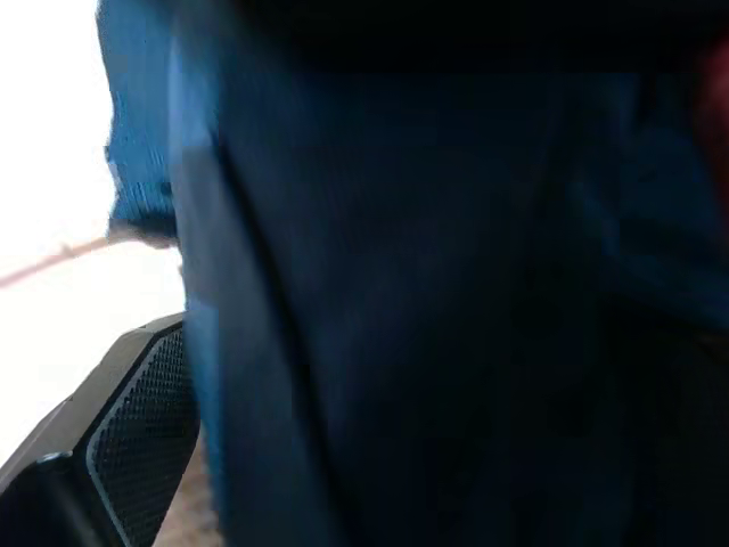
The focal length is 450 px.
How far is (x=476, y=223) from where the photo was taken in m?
0.08

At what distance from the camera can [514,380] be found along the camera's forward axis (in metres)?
0.08

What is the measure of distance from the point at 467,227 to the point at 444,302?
1.4cm

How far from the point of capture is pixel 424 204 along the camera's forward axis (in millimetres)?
78

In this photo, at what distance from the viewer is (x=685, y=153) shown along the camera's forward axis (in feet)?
0.31

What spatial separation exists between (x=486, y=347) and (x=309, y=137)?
0.05 m

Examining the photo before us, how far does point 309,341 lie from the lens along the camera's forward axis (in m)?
0.07

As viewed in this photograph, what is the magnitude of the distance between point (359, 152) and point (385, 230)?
0.01 m

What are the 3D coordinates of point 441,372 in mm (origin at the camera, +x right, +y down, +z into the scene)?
(14, 17, 78)

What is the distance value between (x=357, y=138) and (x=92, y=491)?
6.7 cm

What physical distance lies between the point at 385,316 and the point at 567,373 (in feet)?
0.13

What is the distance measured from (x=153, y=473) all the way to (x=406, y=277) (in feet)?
0.18

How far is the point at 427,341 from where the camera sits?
77mm

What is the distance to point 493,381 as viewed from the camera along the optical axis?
0.268 ft

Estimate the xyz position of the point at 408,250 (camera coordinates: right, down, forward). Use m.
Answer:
(0.008, -0.005, 0.077)

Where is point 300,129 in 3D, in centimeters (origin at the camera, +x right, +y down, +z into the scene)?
(-1.0, -2.4, 7.4)

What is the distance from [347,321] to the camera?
0.07 metres

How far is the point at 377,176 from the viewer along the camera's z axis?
7.6 centimetres
